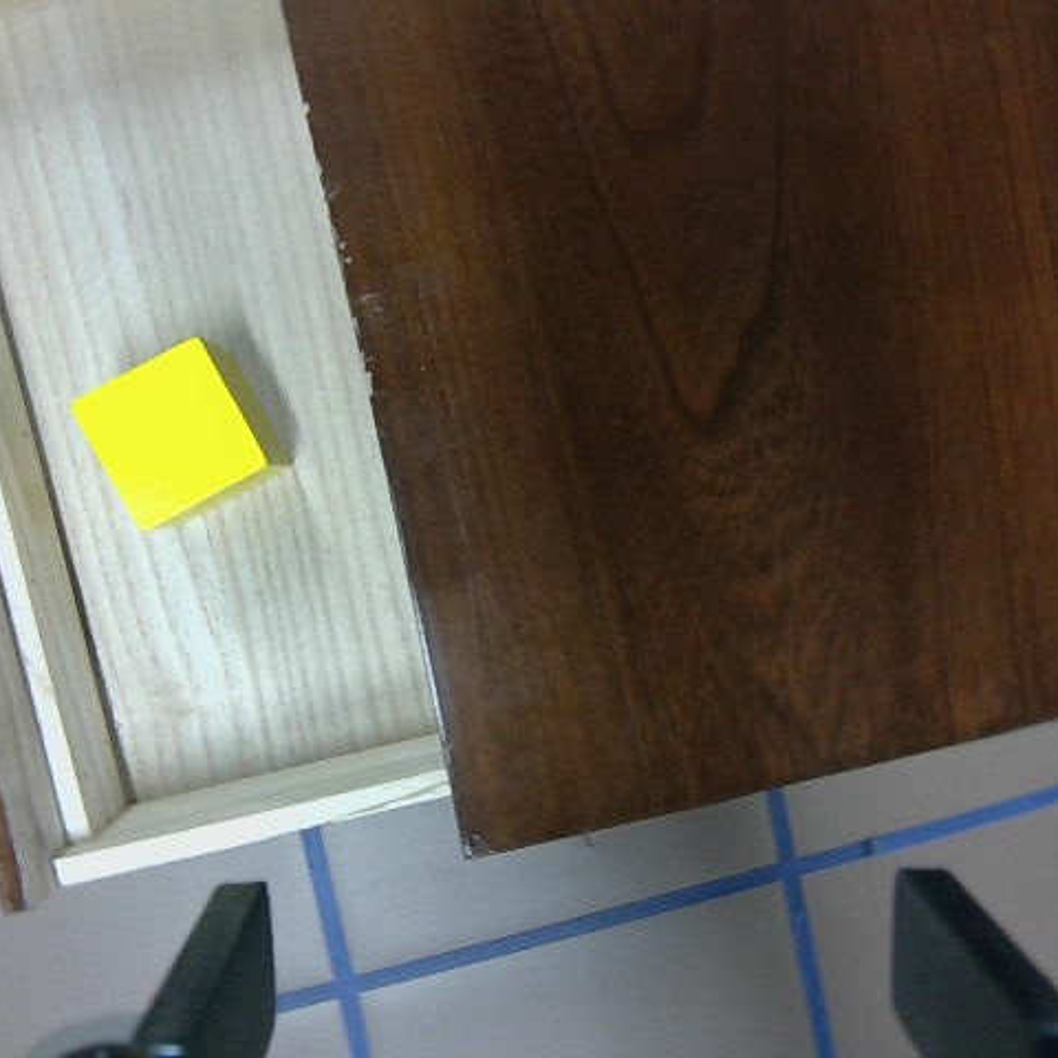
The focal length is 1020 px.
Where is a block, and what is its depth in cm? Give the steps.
Pixel: (177, 430)
Edge pixels: (142, 363), (214, 497)
Apparent size = √((214 − 142)² + (497 − 363)²) = 152 px
Actual size ≈ 5.0 cm
Depth = focal length × actual size ÷ apparent size = 1020 × 5.0 ÷ 152 = 33.6 cm
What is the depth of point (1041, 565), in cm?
32.8
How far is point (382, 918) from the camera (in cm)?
52.7
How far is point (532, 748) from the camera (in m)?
0.315
